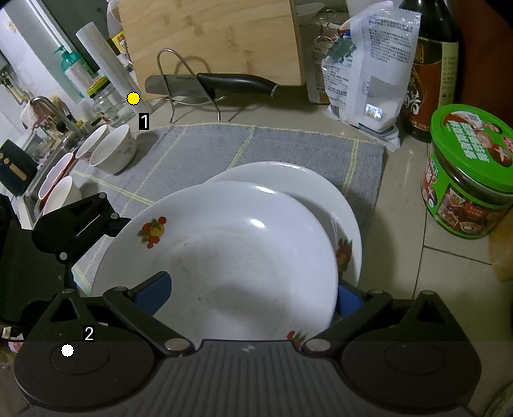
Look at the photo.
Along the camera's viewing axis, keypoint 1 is 0.473 metres out.
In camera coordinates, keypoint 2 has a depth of 0.041 metres.
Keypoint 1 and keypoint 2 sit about 0.589 metres from each other.
